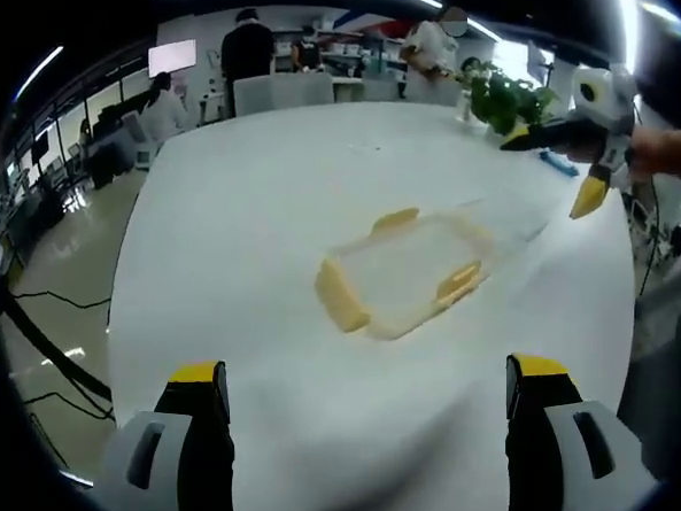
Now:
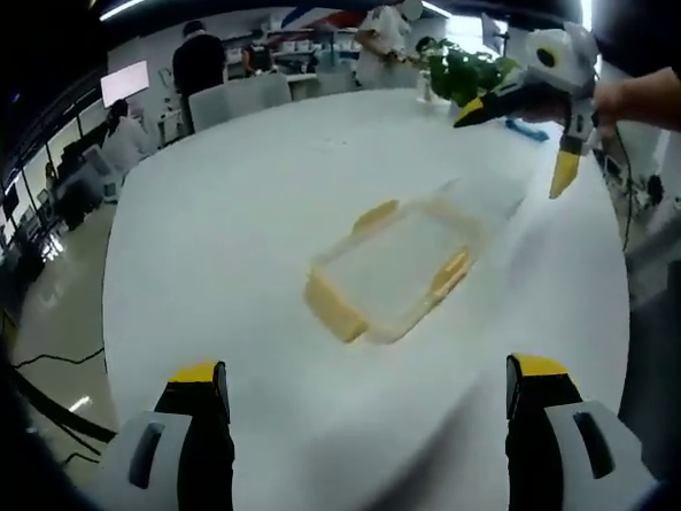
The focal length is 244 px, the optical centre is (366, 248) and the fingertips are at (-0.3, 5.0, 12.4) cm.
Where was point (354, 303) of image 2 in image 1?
[360, 298]
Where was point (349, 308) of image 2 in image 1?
[354, 301]
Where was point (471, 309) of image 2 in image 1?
[476, 320]
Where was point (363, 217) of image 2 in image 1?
[382, 220]
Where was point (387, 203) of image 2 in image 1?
[407, 210]
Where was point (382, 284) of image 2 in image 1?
[391, 284]
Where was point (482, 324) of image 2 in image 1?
[485, 335]
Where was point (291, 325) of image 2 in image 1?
[296, 309]
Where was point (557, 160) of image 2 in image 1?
[583, 183]
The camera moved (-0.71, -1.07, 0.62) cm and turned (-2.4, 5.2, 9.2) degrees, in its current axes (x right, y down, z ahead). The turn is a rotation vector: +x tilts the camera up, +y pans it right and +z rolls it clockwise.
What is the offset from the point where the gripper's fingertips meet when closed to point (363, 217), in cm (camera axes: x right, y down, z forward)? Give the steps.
In image 1: (382, 220)
Lens distortion: small
Without the rotation = (382, 220) rotated by (2.4, -5.2, -9.2) degrees = (354, 209)
Shift in x = 354 - 363 = -9 px, too small to triangulate
Estimated depth ~ 23.6 cm
Right of the camera = (x - centre x) * depth / focal length = (363 - 366) * 23.6 / 244 = -0.3 cm
Down from the camera = (y - centre y) * depth / focal length = (217 - 248) * 23.6 / 244 = -3.0 cm
From the fingertips = (right, down, depth) - fingertips = (-0.3, -3.0, 23.6) - (-0.3, 5.0, 12.4) = (0.0, -8.0, 11.2) cm
Between the fingers? no
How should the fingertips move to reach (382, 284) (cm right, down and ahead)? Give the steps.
In image 1: (391, 284)
Lens distortion: small
Without the rotation = (391, 284) rotated by (2.4, -5.2, -9.2) degrees = (373, 271)
Shift in y = 271 - 284 = -13 px
Pixels from centre = 271 - 248 = 23 px
Depth = (focal length * move down - pixels from centre * move ahead) / shift = (244 * (-1.07) - 23 * 0.62) / (-13) = (-261.08 - 14.26) / (-13) = -275.34 / (-13) = 21.2 cm
Right of the camera = (x - centre x) * depth / focal length = (382 - 366) * 21.2 / 244 = 1.4 cm
Down from the camera = (y - centre y) * depth / focal length = (284 - 248) * 21.2 / 244 = 3.1 cm
From the fingertips = (right, down, depth) - fingertips = (1.4, 3.1, 21.2) - (-0.3, 5.0, 12.4) = (1.7, -1.9, 8.8) cm
Between the fingers? no
